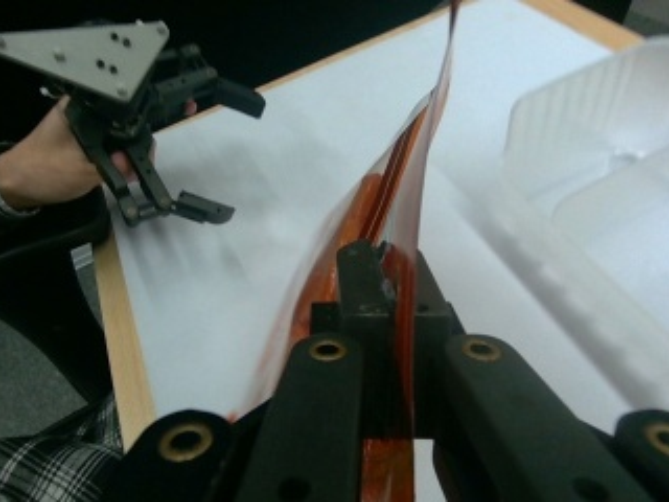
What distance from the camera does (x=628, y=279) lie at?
30.0cm

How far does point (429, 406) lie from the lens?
0.259 ft

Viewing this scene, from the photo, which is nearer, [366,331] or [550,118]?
[366,331]

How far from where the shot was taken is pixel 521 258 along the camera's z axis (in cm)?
32.6

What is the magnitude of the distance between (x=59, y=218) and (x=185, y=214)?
0.156 metres

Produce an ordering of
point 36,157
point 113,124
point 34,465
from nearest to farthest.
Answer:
1. point 113,124
2. point 36,157
3. point 34,465

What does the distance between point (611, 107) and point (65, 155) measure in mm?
398

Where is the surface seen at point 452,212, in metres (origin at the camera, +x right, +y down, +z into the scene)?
(0.094, -0.031, 0.359)

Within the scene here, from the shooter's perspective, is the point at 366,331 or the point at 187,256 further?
the point at 187,256

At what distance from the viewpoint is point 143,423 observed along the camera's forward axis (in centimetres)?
31.1

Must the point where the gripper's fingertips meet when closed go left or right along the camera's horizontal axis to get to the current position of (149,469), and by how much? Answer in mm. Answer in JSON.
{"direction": "left", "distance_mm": 30}

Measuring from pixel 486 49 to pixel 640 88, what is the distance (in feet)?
0.612

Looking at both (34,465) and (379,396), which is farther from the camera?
(34,465)

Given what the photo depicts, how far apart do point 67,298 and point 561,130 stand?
0.492 m

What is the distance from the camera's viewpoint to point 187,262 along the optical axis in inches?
14.77

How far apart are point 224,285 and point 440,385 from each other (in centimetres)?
30.1

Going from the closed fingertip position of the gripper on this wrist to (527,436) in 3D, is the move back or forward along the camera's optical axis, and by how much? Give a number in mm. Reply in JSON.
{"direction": "back", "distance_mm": 59}

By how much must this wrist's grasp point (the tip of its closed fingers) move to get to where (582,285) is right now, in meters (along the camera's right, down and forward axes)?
(0.148, 0.013, 0.173)

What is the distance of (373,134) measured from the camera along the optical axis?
0.426 m

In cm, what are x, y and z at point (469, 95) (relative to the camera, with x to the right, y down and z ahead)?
(13.0, -14.9, 43.5)

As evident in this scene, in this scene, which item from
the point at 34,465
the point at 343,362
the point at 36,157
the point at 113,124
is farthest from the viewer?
the point at 34,465

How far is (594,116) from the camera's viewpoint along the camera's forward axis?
33.1 centimetres

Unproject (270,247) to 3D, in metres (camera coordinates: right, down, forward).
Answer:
(-0.052, -0.002, 0.370)

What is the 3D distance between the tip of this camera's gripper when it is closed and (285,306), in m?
0.230

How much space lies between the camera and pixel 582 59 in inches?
17.28

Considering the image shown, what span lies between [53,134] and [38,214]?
0.111 metres

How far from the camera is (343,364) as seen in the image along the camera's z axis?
2.71 inches
